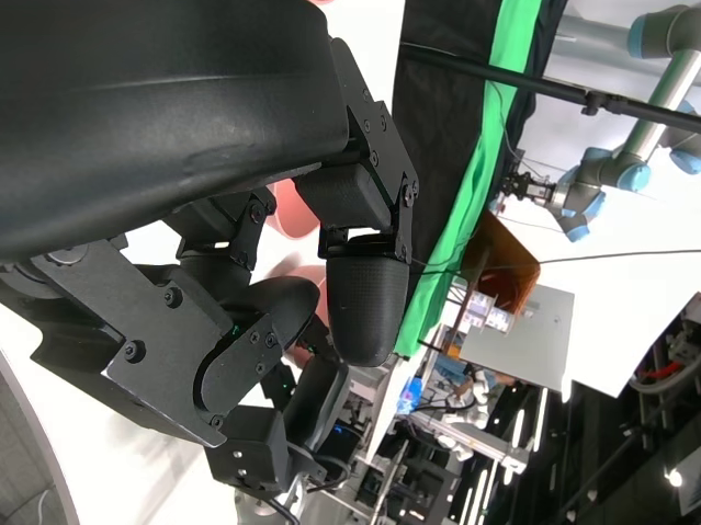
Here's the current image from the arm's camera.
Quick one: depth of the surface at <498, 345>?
It's 151.7cm away.

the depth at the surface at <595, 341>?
Roughly 227.9cm.

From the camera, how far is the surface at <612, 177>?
It's 114.1cm away.

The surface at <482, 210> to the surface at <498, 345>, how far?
Best guess: 52.0cm.

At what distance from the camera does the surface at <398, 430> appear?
Roughly 359.3cm from the viewpoint.

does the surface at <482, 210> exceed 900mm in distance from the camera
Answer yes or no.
yes

